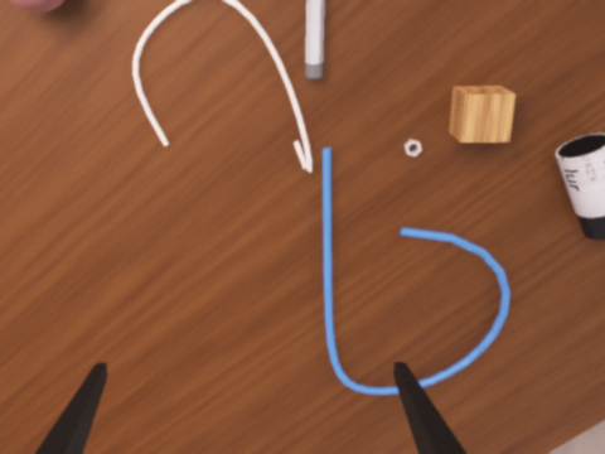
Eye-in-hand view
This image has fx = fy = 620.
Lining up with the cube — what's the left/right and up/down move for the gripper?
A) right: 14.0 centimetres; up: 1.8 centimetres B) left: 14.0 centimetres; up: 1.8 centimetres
A
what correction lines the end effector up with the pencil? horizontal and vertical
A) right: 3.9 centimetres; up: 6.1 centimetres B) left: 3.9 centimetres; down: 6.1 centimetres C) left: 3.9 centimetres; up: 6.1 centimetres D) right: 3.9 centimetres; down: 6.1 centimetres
A
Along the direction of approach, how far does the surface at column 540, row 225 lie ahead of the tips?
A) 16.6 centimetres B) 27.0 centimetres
B
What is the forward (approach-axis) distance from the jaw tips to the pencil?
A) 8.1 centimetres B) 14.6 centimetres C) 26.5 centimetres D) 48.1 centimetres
C
